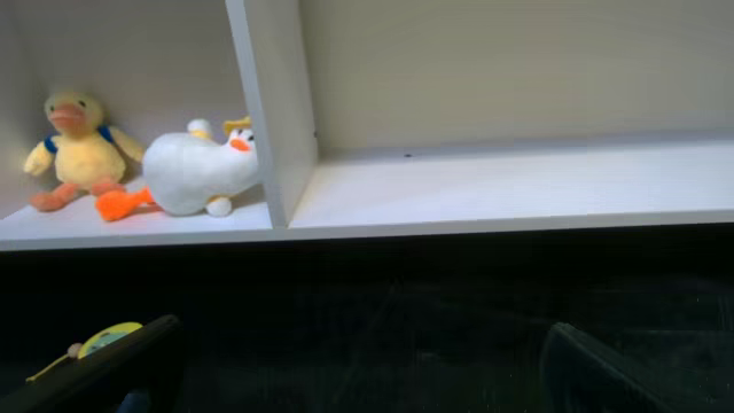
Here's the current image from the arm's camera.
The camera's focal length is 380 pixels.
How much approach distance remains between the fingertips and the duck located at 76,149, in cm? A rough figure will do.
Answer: 31 centimetres
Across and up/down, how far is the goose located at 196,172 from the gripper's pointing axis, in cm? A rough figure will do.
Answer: left by 15 centimetres and down by 5 centimetres
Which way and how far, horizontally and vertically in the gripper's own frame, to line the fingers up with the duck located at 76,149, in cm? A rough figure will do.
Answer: left by 32 centimetres and down by 6 centimetres
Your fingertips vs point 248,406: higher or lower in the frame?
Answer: higher
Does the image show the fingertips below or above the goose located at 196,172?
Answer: below
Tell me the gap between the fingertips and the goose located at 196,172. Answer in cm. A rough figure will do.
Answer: 28 centimetres
